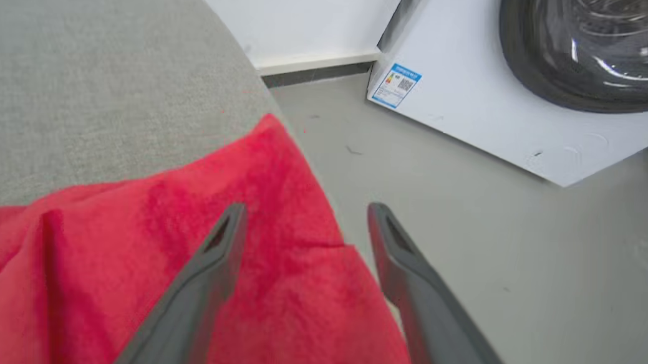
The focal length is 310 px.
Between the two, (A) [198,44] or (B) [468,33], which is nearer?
(A) [198,44]

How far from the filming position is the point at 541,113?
2.454ft

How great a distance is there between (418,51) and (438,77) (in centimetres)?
8.3

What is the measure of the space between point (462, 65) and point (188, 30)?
66.6cm

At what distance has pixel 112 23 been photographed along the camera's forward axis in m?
0.203

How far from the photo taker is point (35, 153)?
0.134 metres

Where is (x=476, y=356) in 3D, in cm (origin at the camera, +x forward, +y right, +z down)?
(6.0, 3.0, 3.5)

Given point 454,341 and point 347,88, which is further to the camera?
point 347,88

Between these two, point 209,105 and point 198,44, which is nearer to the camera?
point 209,105

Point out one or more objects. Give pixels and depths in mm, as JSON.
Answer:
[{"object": "white washer", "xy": [466, 98], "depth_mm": 786}]

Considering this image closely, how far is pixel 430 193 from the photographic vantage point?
73.9 cm

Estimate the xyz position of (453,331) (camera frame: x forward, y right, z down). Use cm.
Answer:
(6.5, 2.8, 3.2)

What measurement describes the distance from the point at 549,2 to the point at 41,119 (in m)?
0.702

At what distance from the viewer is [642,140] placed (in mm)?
728

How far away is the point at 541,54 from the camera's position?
0.586m

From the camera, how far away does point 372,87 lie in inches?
33.86

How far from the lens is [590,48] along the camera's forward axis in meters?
0.558

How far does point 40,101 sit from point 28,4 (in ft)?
0.309
